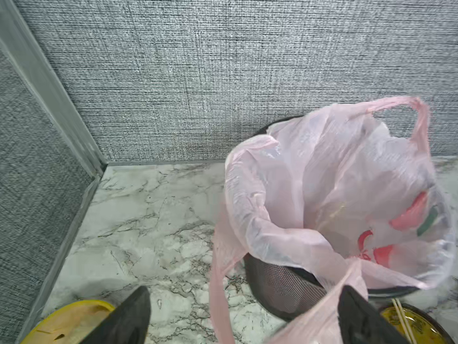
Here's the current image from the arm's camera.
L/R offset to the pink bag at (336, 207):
right 16 cm
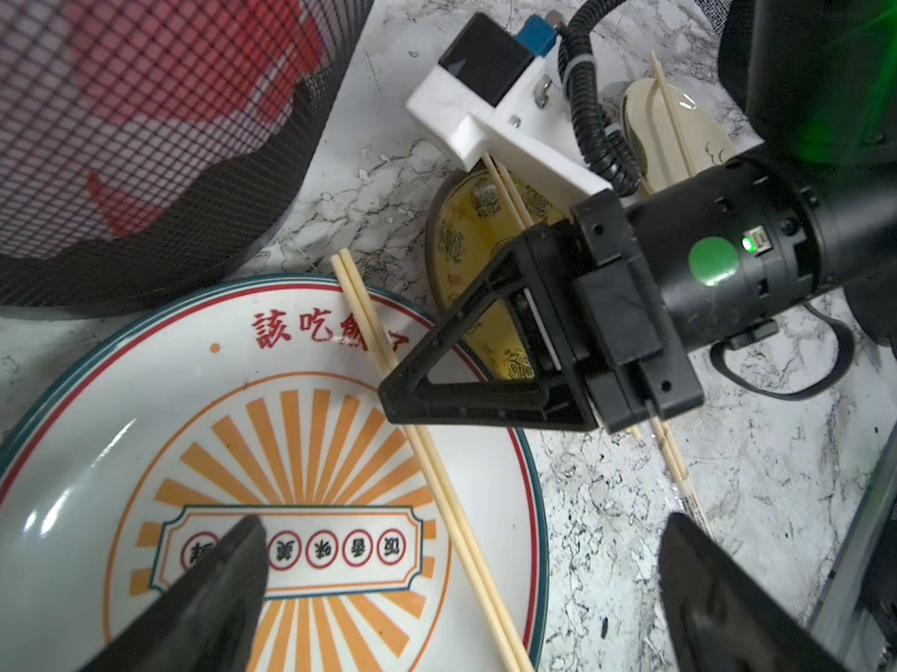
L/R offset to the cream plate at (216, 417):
left 9 cm
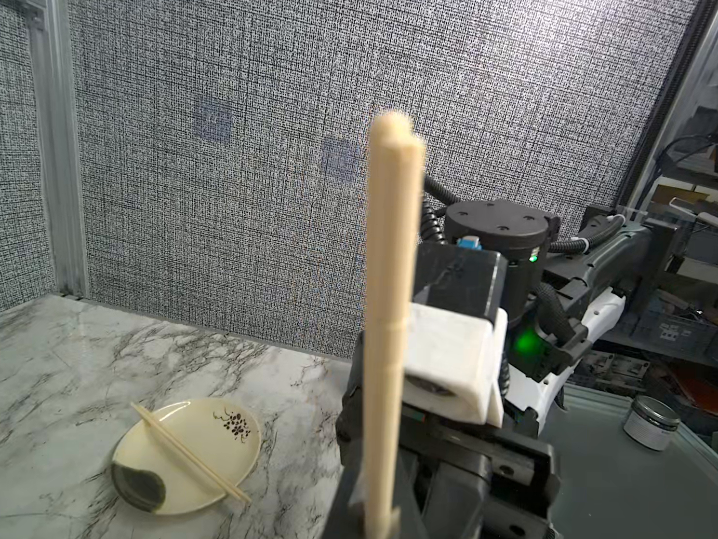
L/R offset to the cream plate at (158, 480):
left 21 cm
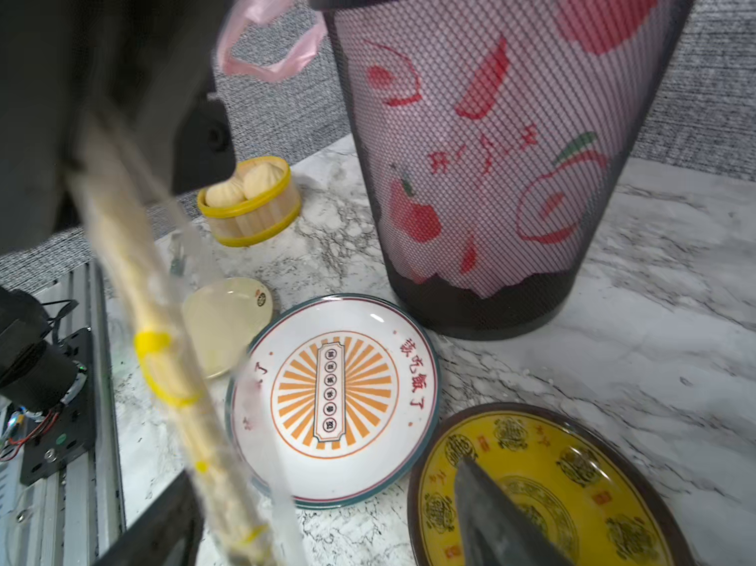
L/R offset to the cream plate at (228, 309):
left 14 cm
